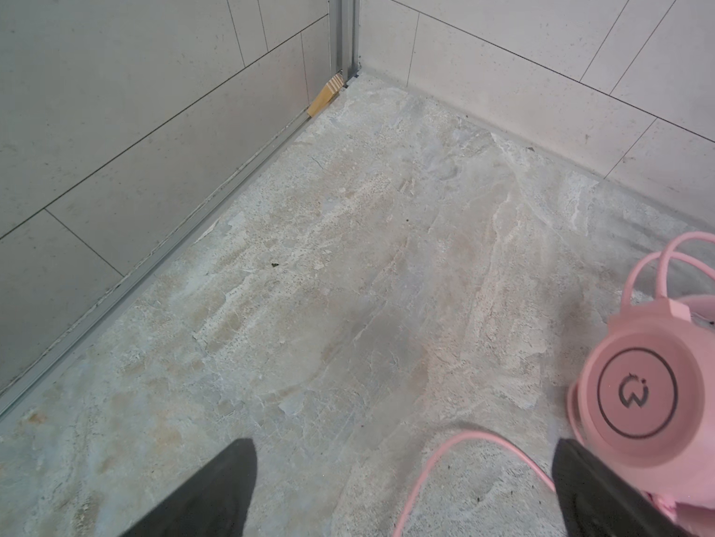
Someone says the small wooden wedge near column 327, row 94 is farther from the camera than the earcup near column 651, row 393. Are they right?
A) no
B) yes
B)
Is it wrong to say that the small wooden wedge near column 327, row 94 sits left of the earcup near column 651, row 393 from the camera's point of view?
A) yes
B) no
B)
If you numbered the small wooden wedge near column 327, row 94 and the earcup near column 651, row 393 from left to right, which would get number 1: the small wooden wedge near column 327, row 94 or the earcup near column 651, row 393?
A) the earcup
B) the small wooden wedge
B)
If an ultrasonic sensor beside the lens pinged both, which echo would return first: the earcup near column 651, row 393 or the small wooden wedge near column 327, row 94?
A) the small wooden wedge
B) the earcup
B)
